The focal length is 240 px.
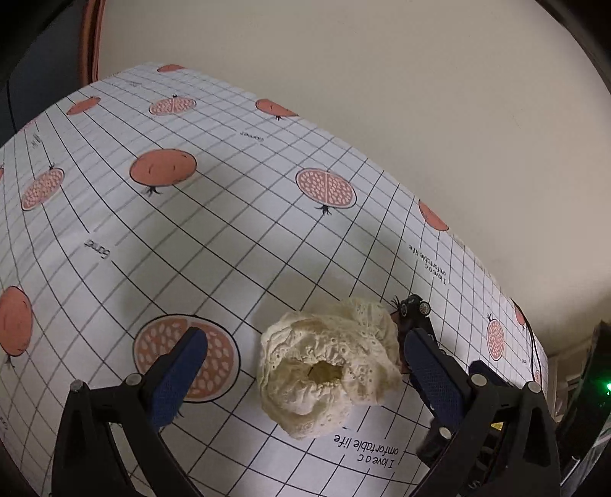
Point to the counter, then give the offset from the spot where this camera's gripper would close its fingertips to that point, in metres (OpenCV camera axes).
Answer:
[229,237], offset (-0.059, -0.055, 0.048)

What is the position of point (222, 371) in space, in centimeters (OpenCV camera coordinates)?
(-5.2, 6.9, 13.2)

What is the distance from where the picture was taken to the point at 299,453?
0.391 ft

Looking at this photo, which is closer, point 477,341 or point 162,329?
point 162,329

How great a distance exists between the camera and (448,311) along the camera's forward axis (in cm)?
23.0

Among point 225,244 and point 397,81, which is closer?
point 225,244

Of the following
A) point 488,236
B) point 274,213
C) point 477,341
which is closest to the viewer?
point 274,213

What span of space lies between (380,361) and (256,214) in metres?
0.151

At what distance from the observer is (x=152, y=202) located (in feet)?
0.546

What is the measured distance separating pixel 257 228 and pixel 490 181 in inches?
13.69

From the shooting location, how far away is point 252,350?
14.5cm

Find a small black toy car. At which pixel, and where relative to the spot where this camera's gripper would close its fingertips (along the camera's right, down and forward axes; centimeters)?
(414, 312), offset (9.0, 0.5, 4.4)

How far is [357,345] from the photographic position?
0.121 meters

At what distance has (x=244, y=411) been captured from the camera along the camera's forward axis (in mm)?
124

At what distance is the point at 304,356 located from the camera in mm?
130

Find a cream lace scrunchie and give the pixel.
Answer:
(330, 363)

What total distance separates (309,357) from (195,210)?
14.5 cm

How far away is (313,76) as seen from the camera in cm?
27.9

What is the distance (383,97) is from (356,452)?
1.342 ft

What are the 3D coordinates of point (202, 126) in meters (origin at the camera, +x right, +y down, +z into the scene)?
(-0.125, -0.167, 0.232)
